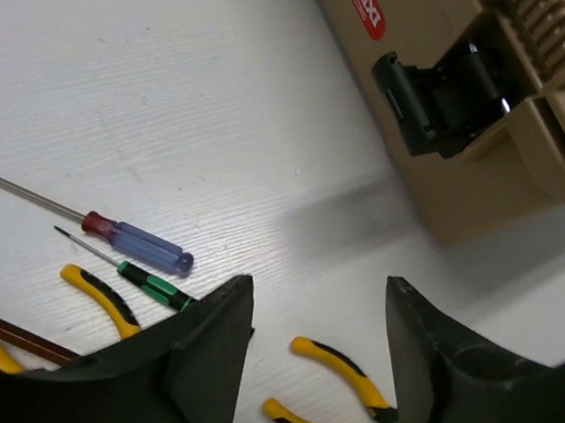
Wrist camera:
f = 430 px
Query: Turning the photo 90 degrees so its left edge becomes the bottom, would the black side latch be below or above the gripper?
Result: Above
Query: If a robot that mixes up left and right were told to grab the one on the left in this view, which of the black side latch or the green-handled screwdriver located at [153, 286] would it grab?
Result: The black side latch
